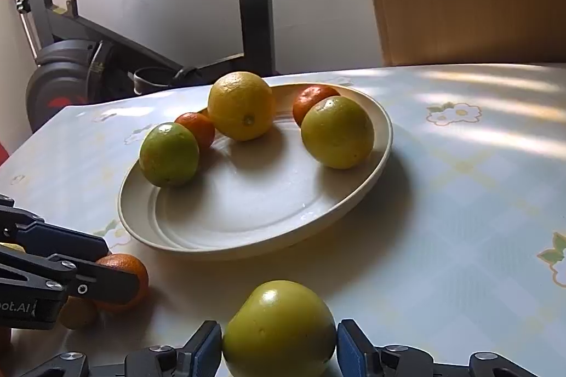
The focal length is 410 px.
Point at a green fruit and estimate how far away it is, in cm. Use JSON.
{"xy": [278, 344], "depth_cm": 12.8}
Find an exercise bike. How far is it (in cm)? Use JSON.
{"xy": [86, 62], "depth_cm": 87.0}
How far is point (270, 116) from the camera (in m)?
0.307
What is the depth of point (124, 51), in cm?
84.7
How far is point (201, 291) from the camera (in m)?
0.230
